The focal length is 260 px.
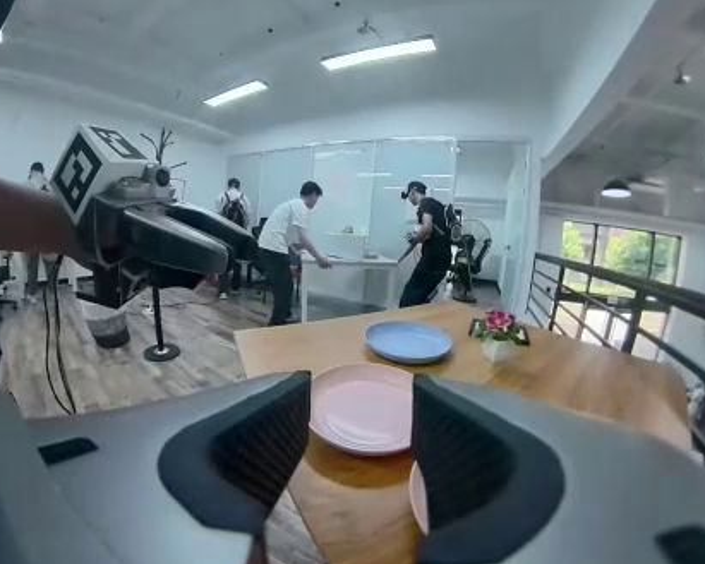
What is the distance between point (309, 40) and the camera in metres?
2.40

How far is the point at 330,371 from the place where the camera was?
53.7 cm

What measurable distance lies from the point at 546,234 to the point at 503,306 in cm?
287.4

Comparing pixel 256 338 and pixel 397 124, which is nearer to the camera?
pixel 256 338

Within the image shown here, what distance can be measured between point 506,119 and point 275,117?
370.7 centimetres

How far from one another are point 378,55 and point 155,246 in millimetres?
2699

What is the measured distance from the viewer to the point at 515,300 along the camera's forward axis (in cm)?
279.4

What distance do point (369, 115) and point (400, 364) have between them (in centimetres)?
365.7

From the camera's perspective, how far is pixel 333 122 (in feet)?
11.48

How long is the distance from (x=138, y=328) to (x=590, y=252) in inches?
313.38

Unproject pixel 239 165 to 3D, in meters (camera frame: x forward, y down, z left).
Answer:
(4.460, -2.204, 2.201)

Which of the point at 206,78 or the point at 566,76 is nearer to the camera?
the point at 566,76

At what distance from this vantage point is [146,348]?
1851mm

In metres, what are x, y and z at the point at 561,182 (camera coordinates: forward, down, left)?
(4.204, -1.964, -4.335)

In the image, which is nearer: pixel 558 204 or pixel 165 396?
pixel 165 396

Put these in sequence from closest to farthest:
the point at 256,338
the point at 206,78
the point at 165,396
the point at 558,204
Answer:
the point at 256,338 → the point at 165,396 → the point at 206,78 → the point at 558,204

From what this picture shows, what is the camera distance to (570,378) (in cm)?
52.9

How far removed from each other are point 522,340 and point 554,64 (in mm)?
3112

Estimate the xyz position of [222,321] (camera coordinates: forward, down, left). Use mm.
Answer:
(2668, 447, 1412)

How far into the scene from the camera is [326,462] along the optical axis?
349 millimetres

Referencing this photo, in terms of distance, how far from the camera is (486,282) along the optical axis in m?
5.45

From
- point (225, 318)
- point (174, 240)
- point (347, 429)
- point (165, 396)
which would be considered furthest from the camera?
point (225, 318)

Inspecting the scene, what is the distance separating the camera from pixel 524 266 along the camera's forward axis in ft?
8.83
